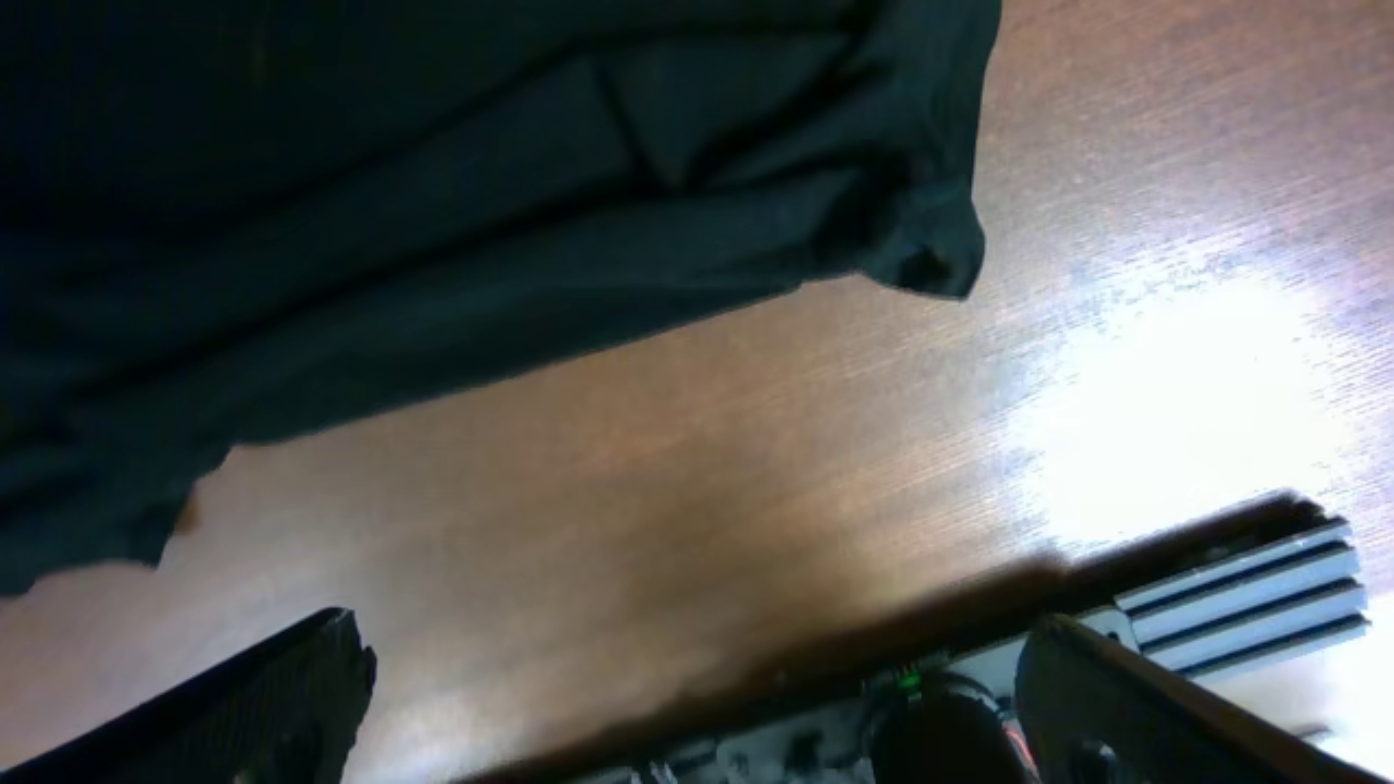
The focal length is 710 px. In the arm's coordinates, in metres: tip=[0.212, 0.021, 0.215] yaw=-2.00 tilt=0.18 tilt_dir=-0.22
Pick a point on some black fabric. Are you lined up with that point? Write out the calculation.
Black fabric: at (360, 203)
Going straight down, the gripper lands at: (712, 339)
Offset right in the picture ≈ -0.150 m
Offset up in the picture ≈ 0.058 m
Picture right, in the arm's axes = (cos(yaw), sin(yaw)) = (cos(-2.00), sin(-2.00)) = (-0.416, -0.909)
Picture up, in the arm's axes = (-sin(yaw), cos(yaw)) = (0.909, -0.416)
Move = offset right × picture right + offset up × picture up = -0.150 × (-0.416, -0.909) + 0.058 × (0.909, -0.416) = (0.115, 0.112) m
Target = tip + move = (0.212, 0.021) + (0.115, 0.112) = (0.327, 0.133) m
Length of the move = √(0.115² + 0.112²) = 0.161 m
Lined up (within 0.02 m)? 0.161 ≥ 0.02, so no
